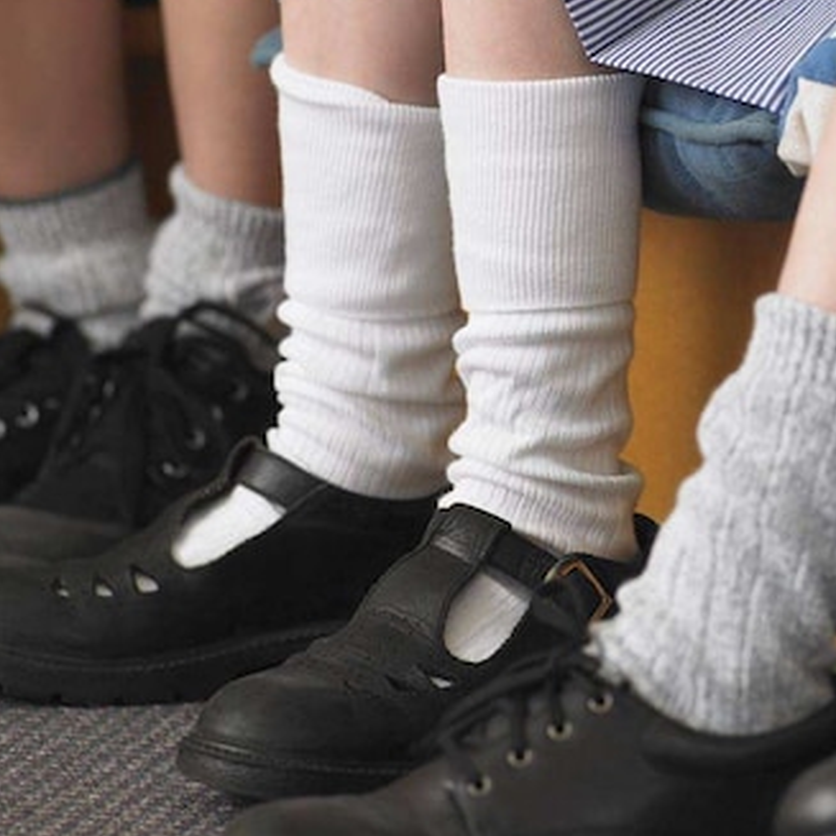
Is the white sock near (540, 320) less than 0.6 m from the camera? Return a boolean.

False

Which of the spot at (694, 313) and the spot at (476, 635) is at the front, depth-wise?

The spot at (476, 635).

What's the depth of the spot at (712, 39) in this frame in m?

About 1.40 m.

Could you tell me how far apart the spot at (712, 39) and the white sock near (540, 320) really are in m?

About 0.12 m.

